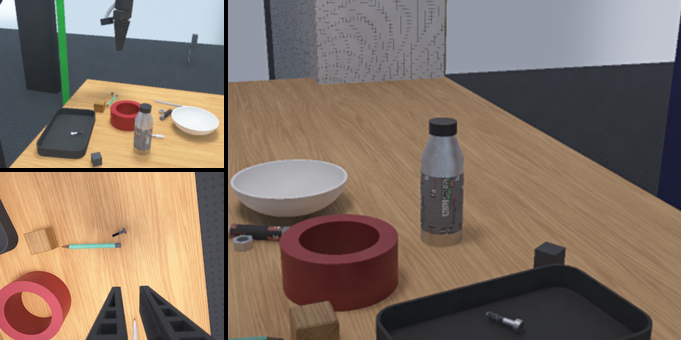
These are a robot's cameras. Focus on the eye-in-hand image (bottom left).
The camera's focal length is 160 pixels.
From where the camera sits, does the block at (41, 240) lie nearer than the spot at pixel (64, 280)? yes
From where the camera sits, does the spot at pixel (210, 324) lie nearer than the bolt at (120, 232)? no
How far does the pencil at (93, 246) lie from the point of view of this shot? 0.269 m
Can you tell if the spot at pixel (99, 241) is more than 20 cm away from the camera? yes
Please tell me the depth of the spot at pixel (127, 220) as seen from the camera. 0.265 m
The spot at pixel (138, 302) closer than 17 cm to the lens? no
